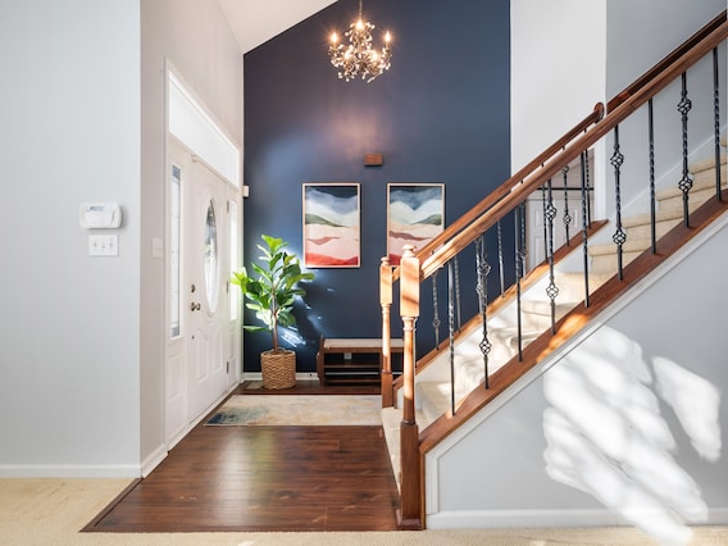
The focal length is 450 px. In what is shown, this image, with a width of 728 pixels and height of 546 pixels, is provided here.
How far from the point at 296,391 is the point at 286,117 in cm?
289

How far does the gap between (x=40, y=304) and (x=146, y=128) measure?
44.8 inches

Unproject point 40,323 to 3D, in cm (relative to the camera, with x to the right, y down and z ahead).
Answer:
(-178, 28, 244)

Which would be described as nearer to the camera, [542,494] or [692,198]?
[542,494]

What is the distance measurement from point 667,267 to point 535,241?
295 cm

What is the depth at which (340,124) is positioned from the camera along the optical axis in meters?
4.90

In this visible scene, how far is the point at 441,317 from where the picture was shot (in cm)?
489

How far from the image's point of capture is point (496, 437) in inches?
77.0

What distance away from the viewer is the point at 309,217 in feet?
16.0

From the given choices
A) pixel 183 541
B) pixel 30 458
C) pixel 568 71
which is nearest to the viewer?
pixel 183 541

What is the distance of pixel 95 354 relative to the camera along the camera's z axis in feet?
8.03

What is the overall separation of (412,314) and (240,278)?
9.11ft

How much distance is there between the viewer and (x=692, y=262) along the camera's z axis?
196cm

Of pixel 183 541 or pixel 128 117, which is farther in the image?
pixel 128 117

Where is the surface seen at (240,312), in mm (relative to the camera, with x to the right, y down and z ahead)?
(-1307, 412, 4733)

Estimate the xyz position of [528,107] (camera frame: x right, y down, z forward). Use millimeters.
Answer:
(1691, -1709, 4711)

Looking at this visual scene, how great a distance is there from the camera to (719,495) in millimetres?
1986

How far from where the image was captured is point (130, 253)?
2454mm

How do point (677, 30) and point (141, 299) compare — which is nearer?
point (141, 299)

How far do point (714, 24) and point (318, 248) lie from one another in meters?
3.61

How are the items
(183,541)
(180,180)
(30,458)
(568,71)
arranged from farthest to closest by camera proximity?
1. (568,71)
2. (180,180)
3. (30,458)
4. (183,541)

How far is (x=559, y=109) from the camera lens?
4179 mm

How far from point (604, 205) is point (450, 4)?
119 inches
